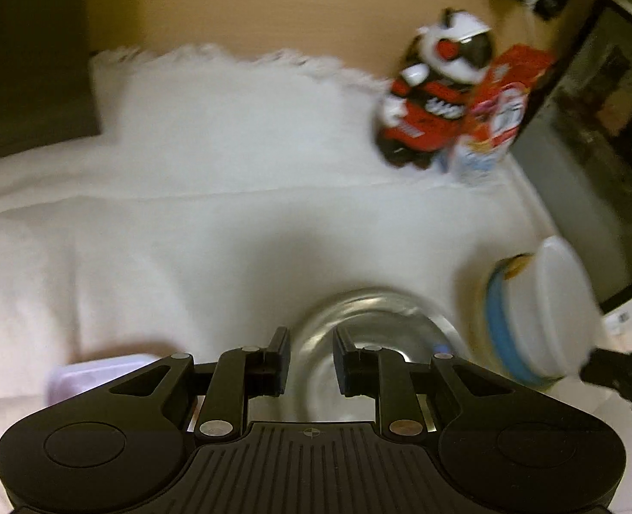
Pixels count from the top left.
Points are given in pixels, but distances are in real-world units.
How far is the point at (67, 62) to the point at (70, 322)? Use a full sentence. The actual distance between the point at (67, 62) and the point at (70, 322) is close to 231 millimeters.
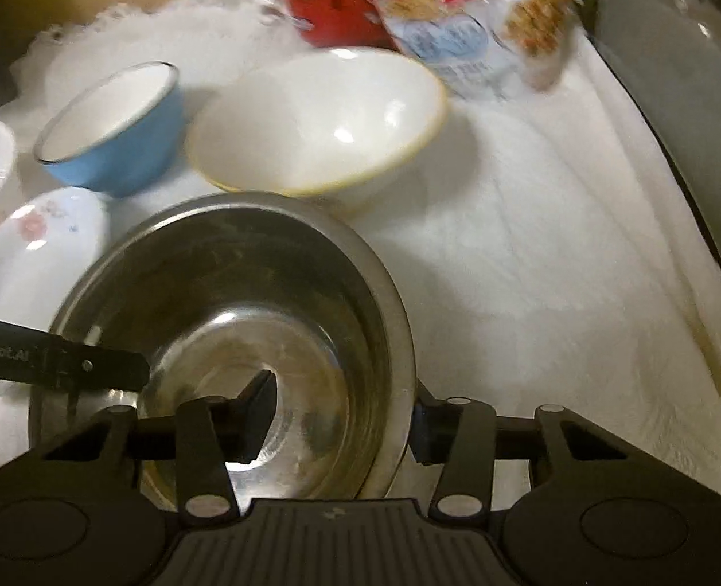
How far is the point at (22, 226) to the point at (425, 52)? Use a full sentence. The actual distance between the point at (22, 226) and the point at (425, 52) is close to 368 millimeters.
